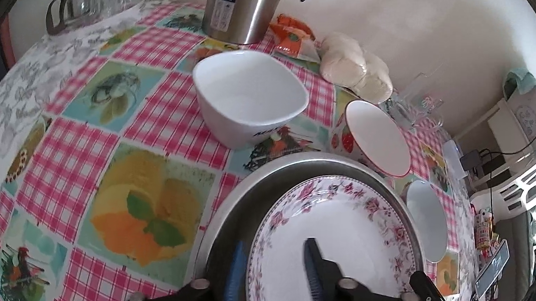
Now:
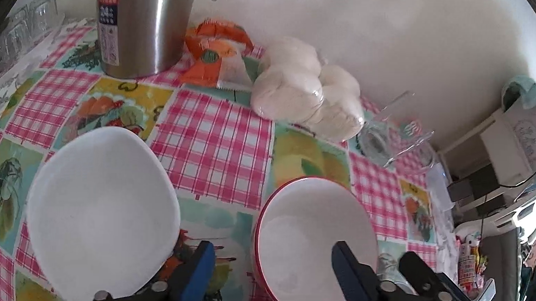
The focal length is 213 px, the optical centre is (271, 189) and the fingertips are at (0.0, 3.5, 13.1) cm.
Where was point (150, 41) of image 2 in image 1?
[249, 20]
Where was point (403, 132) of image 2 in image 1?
[420, 105]
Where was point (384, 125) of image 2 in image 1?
[405, 102]
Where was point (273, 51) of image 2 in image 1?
[330, 40]
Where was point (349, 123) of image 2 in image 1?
[382, 88]
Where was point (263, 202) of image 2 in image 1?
[334, 124]
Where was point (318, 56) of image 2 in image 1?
[360, 46]
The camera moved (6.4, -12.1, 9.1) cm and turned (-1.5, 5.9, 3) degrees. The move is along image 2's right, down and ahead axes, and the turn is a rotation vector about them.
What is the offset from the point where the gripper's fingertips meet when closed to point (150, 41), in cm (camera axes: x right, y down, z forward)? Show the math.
Same point in image 1: (249, 20)
Lens distortion: too large to triangulate
Depth ≈ 16.8 cm
Right of the camera ≈ -13.6 cm
Down from the camera ≈ -16.8 cm
Offset = (right, down, depth) − fingertips = (-13.6, -16.8, 16.8) − (0.0, 3.5, 13.1) = (-13.6, -20.3, 3.7) cm
Would closing now pinch that exact spot? no
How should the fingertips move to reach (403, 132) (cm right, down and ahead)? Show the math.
Same point in image 1: (420, 105)
Lens distortion: too large to triangulate
Depth ≈ 25.9 cm
Right of the camera ≈ 19.3 cm
Down from the camera ≈ -8.4 cm
Offset = (right, down, depth) − fingertips = (19.3, -8.4, 25.9) − (0.0, 3.5, 13.1) = (19.3, -11.9, 12.8) cm
Would closing now pinch that exact spot? no
